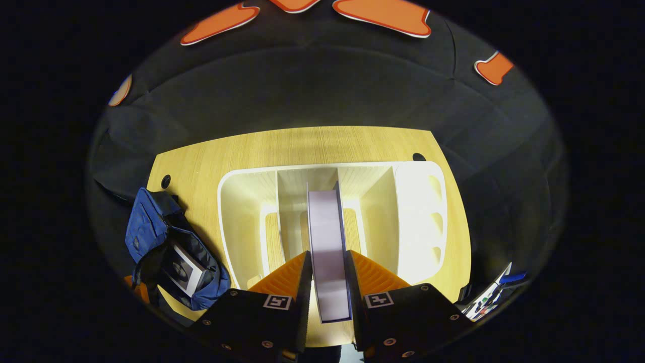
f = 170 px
how far behind the bookshelf at pixel column 333, row 176, depth-wise, is the table at pixel column 241, row 151? Roughly is fine.

19 centimeters

i need the depth for the point at column 437, row 104
Roughly is fine.

31 centimeters

What's the 3D distance the black cloth wall at pixel column 322, row 85 to the book at pixel column 328, row 252? Roughly is fine.

33 centimeters

How far is the black cloth wall at pixel column 322, row 85 from me, looking through this camera? Roughly is fine.

27 centimeters

Along the viewing direction, how far away is the book at pixel column 328, row 252? Roughly is fine.

13 centimeters

Could you estimate how far the point at column 282, row 123 is from the camera? Roughly is fine.

42 centimeters

Please report the distance between the lens and the point at column 429, row 217. Roughly is fine.

22 centimeters

